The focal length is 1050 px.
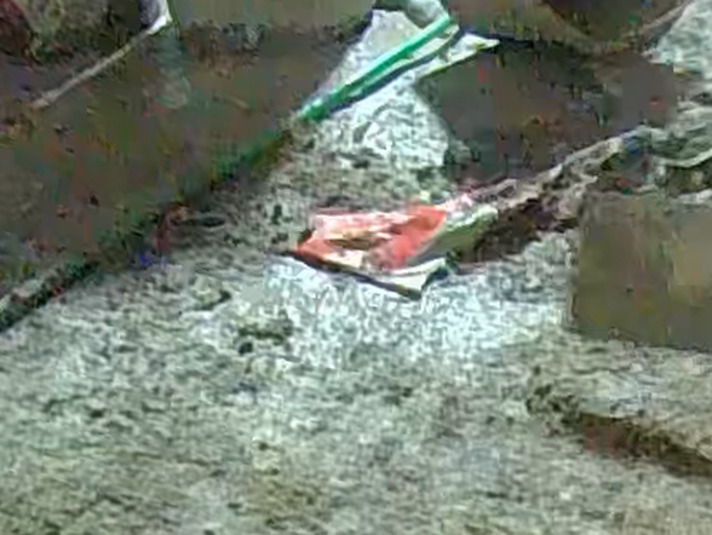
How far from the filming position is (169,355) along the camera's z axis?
812mm

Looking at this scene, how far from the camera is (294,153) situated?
104.8cm

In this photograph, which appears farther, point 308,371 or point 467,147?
point 467,147

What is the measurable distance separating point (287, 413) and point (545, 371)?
0.597ft

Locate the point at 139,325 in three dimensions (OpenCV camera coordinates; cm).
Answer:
(-17.4, 4.7, 85.0)

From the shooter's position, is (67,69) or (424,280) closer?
(424,280)

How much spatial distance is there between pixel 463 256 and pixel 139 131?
478 mm

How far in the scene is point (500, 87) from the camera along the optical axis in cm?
111.4

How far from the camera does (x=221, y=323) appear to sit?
840 mm

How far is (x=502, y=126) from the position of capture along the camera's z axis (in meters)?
1.063

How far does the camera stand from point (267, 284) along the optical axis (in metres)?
0.881

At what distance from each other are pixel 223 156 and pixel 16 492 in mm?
432

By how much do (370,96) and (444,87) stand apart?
0.272ft

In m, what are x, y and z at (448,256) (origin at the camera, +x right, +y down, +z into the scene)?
(0.077, -0.010, 0.873)

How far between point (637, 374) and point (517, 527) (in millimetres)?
158

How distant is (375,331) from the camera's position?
0.815 meters

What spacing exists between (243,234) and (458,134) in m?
0.271

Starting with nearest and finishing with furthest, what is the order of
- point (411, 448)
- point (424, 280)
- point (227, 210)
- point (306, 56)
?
point (411, 448) < point (424, 280) < point (227, 210) < point (306, 56)

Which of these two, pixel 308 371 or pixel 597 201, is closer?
pixel 308 371

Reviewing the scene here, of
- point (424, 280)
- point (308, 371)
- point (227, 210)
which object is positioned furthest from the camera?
point (227, 210)

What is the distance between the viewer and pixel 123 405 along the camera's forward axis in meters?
0.763

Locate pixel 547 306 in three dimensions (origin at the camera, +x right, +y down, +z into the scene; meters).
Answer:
(0.149, 0.030, 0.813)

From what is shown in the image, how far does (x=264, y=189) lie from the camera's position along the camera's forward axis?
0.988 m
